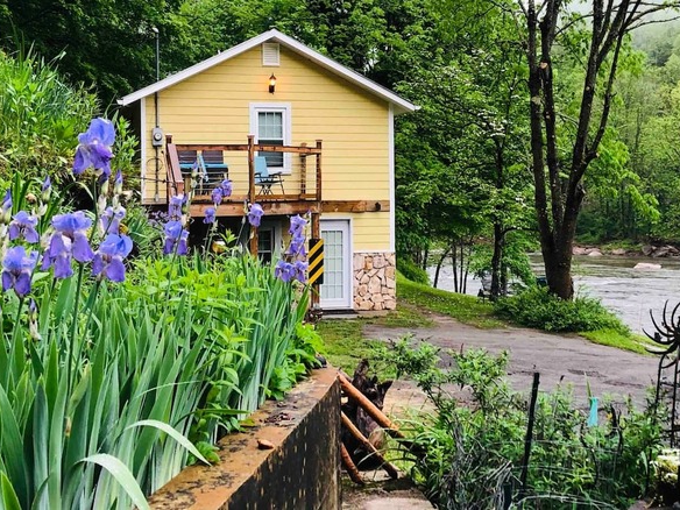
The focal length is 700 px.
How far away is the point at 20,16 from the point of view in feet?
54.3

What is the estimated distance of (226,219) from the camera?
14.0 metres

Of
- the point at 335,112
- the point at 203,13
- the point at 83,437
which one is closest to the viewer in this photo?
the point at 83,437

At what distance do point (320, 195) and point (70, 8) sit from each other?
8.29m

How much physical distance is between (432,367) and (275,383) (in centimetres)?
171

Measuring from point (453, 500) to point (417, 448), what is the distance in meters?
1.09

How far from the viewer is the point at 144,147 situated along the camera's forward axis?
13.5 meters

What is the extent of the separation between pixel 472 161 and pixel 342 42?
17.1 ft

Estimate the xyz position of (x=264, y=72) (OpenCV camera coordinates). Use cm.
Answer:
(-147, -358, 1383)

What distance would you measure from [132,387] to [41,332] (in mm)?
272

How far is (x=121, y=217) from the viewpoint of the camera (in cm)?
176

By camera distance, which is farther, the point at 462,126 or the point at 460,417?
the point at 462,126

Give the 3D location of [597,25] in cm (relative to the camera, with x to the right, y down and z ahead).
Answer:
(521, -464, 1396)

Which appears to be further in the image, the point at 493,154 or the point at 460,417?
the point at 493,154

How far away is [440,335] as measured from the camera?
468 inches

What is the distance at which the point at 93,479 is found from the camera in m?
1.50

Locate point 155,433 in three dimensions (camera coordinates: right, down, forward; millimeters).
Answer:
(-407, 395, 1560)

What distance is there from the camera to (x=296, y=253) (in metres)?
3.19

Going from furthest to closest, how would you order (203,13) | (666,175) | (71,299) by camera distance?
(666,175), (203,13), (71,299)

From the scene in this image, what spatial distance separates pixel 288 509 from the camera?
2.14 metres

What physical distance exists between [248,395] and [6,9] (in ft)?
46.9

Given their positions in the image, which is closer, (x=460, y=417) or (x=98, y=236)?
(x=98, y=236)

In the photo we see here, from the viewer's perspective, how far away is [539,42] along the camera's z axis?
51.6 feet
